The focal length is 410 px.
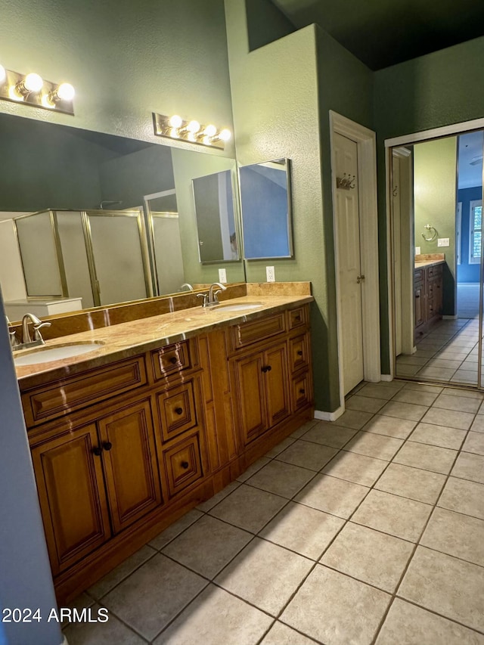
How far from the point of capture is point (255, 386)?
2318 millimetres

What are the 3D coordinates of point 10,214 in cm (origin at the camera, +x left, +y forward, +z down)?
(101, 177, -47)

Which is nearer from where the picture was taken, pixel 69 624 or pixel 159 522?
pixel 69 624

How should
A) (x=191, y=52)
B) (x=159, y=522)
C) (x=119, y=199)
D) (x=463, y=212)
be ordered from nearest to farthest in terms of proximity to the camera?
(x=159, y=522) → (x=119, y=199) → (x=191, y=52) → (x=463, y=212)

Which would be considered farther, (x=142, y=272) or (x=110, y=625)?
(x=142, y=272)

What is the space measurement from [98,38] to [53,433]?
78.1 inches

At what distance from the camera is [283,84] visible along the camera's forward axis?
8.61ft

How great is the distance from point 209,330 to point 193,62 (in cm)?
186

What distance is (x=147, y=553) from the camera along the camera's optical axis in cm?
169

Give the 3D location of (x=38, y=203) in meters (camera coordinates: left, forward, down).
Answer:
(0.93, 1.87, -0.54)

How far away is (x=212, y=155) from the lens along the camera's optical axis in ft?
9.35

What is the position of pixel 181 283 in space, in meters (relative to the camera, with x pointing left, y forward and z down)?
(0.40, 2.66, -0.25)

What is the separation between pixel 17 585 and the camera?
3.75 feet

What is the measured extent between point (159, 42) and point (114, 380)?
207cm

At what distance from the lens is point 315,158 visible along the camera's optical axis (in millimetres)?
2584

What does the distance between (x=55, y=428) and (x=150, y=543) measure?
0.75 metres

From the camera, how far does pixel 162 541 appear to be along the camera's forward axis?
1761 millimetres

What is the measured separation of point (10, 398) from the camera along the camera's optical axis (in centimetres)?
112

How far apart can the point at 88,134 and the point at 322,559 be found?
2.24 metres

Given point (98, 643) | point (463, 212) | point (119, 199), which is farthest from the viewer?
point (463, 212)

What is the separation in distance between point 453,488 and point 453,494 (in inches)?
2.0

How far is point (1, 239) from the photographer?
5.67ft

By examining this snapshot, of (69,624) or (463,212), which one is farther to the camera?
(463,212)
